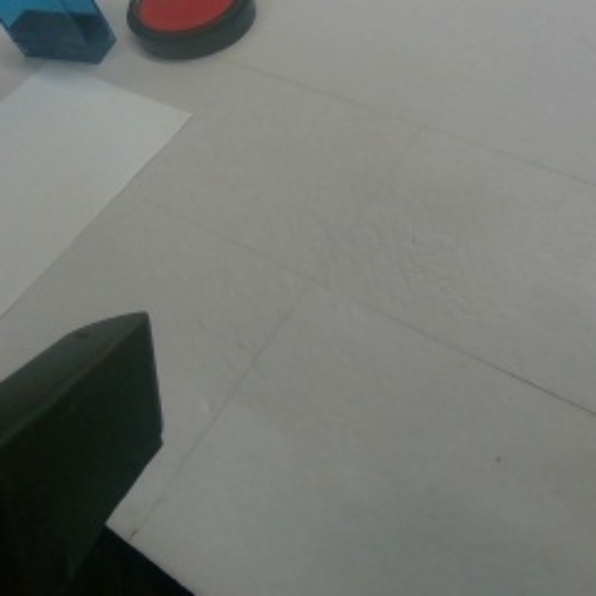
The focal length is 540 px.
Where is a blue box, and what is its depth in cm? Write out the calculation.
Position in the image: (58, 31)
Opposite edges: (8, 32), (110, 32)
Span in pixels = 110 − 8 = 102 px
Actual span ≈ 5.4 cm
Distance from the camera = focal length × actual span ÷ span in pixels = 540 × 5.4 ÷ 102 = 28.6 cm
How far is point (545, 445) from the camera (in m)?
0.173
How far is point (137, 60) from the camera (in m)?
0.289
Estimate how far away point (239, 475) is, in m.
0.178
